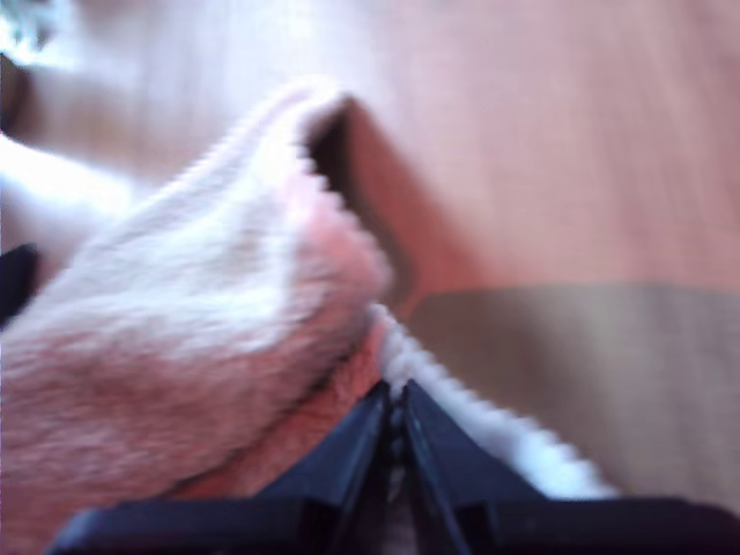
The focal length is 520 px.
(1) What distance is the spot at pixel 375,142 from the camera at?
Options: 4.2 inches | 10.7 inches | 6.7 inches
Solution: 6.7 inches
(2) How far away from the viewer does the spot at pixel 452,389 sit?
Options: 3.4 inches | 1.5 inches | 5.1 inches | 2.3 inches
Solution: 5.1 inches
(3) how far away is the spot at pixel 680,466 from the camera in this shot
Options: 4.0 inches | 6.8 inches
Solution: 4.0 inches
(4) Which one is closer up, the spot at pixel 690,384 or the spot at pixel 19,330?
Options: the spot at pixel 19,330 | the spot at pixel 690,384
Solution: the spot at pixel 690,384
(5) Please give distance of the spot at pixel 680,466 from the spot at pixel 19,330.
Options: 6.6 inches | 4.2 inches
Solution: 6.6 inches
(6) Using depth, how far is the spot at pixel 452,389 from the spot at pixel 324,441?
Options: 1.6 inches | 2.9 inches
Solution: 1.6 inches
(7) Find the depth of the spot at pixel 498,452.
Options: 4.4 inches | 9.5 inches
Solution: 4.4 inches
